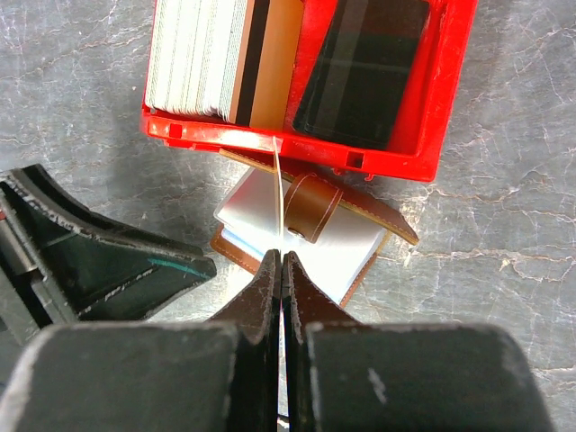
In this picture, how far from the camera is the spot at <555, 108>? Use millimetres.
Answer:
203 millimetres or so.
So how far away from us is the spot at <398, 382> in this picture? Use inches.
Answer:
Close to 1.2 inches.
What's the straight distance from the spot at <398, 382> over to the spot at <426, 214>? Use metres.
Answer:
Around 0.212 metres, point to point.
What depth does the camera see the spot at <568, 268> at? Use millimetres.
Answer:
Approximately 211 millimetres.
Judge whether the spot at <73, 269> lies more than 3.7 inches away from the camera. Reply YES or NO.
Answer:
YES
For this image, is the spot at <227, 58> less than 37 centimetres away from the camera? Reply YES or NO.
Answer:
YES
